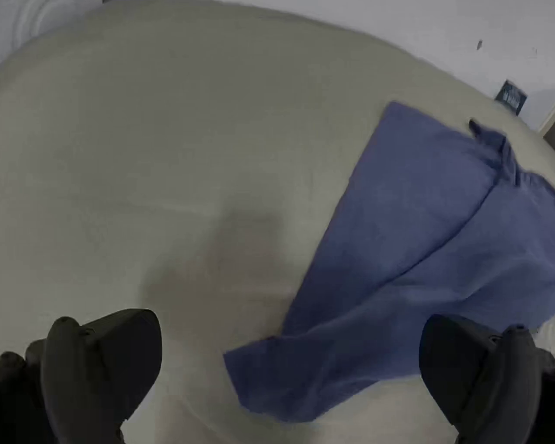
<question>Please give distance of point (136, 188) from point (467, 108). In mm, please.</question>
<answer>719</answer>
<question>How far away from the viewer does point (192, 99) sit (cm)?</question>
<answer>25</answer>
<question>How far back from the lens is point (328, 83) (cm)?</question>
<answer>33</answer>
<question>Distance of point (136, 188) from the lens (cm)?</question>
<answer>18</answer>
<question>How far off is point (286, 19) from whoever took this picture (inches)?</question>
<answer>22</answer>
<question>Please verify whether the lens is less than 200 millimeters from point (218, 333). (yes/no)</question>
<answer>yes</answer>
